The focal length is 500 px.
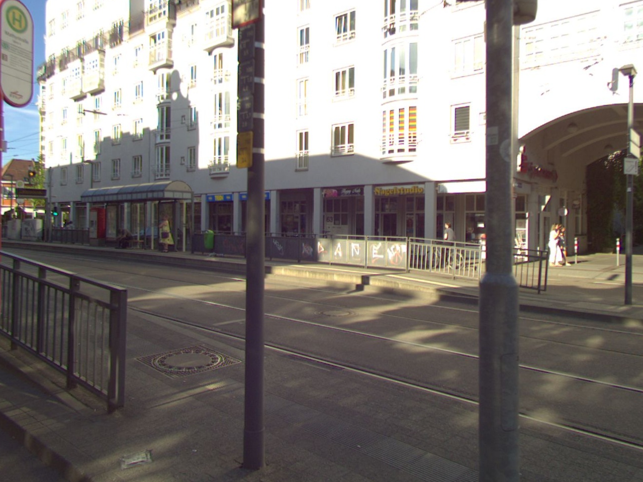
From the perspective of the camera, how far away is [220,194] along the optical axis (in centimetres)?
3144

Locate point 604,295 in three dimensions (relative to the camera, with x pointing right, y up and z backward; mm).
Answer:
(6614, -1237, -11789)

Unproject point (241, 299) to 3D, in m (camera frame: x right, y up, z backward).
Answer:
(-1.68, -1.19, -10.55)

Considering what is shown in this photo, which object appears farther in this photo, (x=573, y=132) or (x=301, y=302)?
(x=573, y=132)

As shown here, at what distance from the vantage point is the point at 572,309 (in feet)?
29.3

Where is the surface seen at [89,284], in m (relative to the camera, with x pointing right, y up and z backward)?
(-5.99, -1.08, -12.98)

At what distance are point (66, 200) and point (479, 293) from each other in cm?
4485

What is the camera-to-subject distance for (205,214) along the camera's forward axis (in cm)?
3260

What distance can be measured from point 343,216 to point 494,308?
64.5 feet

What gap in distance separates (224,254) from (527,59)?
59.3ft

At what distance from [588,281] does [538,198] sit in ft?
22.7

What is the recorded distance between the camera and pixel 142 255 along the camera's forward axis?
20460 millimetres

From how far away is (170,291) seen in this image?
11.6 m

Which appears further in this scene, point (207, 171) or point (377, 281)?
point (207, 171)

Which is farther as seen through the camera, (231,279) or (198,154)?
(198,154)

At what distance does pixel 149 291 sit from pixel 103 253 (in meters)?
11.7

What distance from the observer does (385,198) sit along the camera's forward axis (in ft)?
82.6

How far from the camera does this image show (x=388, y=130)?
2308 cm

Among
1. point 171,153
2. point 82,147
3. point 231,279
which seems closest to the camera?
point 231,279

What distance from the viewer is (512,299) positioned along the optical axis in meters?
10.1

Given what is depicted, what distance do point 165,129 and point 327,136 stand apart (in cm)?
1516

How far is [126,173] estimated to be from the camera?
39107 mm

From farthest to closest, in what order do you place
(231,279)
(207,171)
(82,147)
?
1. (82,147)
2. (207,171)
3. (231,279)
